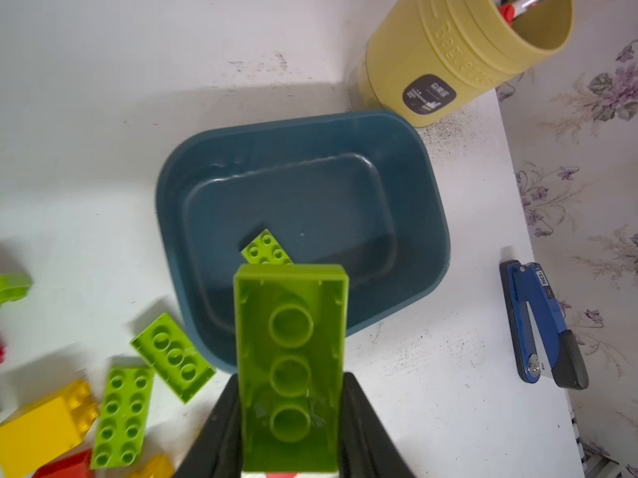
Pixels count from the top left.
Input: Compared with the point at (418, 122), is the point at (483, 197) closer to the camera?
Output: no
Input: Identify whichever of the point at (365, 19) and the point at (359, 373) lies farther from the camera.
Output: the point at (365, 19)
Input: Between the point at (365, 19) and the point at (109, 207), how far is it? A rough figure will do.
Output: 35 cm
Input: Under 20 cm from the camera, the point at (542, 330)?
Output: no
Input: Tell me which of the point at (336, 99) and the point at (109, 207) is more distant from the lens.
Output: the point at (336, 99)
